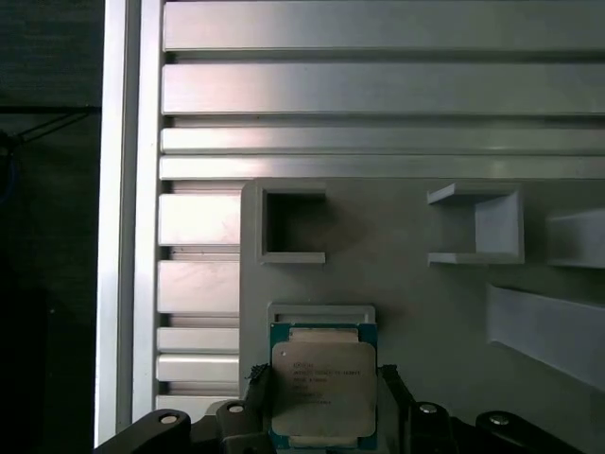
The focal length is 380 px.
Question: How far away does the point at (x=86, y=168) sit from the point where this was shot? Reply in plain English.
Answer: About 108.2cm.

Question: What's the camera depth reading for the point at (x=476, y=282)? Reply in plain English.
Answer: About 21.3cm from the camera.

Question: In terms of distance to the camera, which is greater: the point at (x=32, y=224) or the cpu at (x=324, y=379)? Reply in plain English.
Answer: That's the point at (x=32, y=224).

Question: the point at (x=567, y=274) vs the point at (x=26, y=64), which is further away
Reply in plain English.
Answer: That's the point at (x=26, y=64).

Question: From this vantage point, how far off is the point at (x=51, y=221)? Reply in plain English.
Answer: Roughly 107.4cm from the viewpoint.

